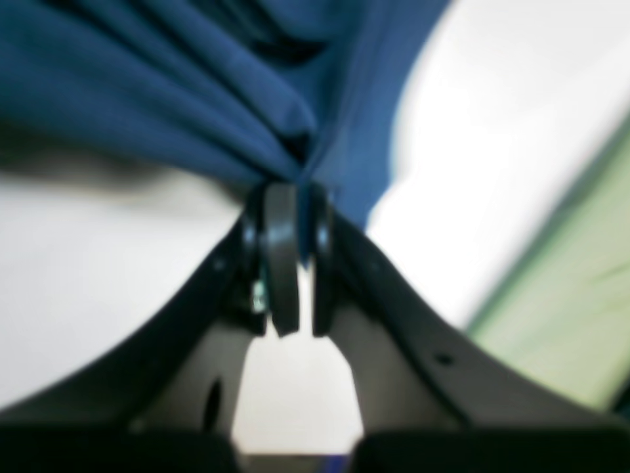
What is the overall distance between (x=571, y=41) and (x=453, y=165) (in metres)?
0.099

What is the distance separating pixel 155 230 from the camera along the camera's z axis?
5.67 inches

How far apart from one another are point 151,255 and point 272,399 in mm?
123

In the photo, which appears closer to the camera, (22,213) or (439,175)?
(22,213)

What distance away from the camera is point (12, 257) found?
123 millimetres

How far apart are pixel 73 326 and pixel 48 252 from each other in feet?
0.113

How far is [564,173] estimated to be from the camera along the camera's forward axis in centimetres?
27.0

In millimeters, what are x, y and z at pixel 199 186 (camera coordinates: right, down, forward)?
(-48, -20, 146)

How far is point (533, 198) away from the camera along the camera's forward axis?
26.5 centimetres

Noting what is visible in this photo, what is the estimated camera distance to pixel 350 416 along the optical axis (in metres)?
0.265

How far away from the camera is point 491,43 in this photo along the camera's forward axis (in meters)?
0.184

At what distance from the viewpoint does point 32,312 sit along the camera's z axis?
13.4 cm

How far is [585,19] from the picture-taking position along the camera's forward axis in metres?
0.209

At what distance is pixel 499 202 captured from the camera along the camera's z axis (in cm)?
24.9

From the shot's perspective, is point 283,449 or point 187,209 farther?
point 283,449

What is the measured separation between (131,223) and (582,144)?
0.981 feet

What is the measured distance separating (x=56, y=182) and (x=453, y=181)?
0.651 feet

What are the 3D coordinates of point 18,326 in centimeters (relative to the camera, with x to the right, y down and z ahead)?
(-11.5, 3.5, 13.3)

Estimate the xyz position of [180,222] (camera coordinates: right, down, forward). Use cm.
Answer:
(-5.6, -0.6, 14.8)

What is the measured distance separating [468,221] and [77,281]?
0.727ft

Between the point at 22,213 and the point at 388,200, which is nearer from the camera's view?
the point at 22,213
